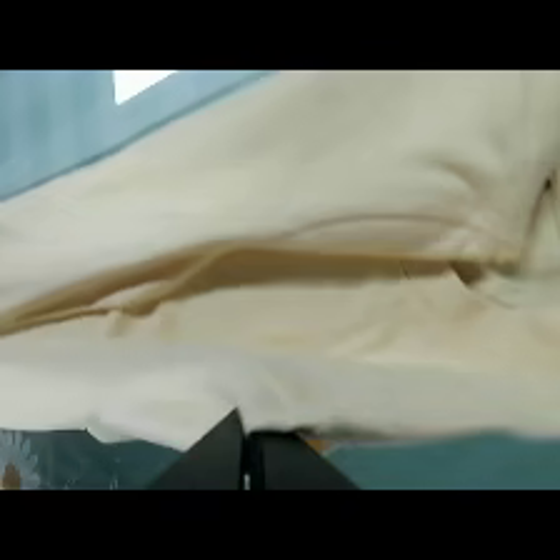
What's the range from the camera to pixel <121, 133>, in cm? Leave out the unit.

47.0

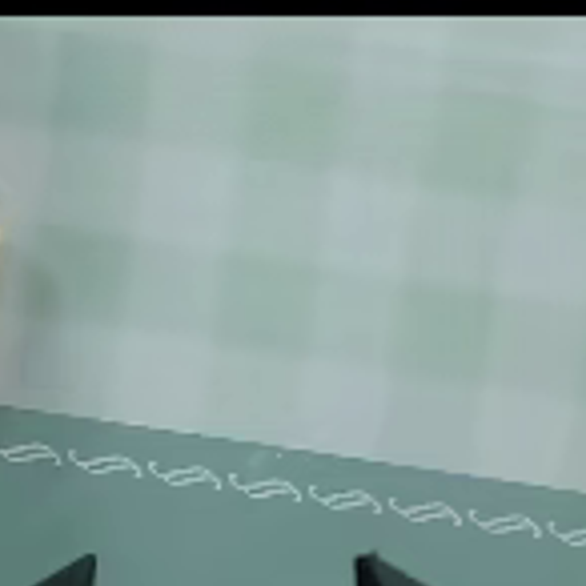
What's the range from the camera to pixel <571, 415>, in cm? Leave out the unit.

41.9

